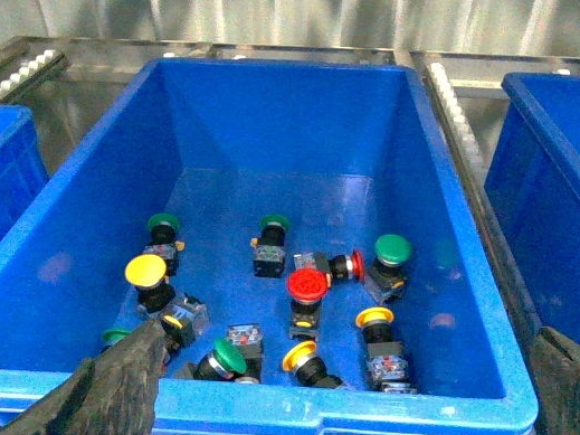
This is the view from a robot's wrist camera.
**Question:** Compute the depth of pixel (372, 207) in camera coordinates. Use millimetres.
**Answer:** 639

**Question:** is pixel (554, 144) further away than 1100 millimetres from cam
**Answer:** no

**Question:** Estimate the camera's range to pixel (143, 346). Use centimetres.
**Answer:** 9.0

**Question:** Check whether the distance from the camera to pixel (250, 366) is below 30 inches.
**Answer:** yes

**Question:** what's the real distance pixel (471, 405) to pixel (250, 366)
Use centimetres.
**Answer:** 22.5

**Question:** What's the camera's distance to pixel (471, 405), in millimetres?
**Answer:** 223

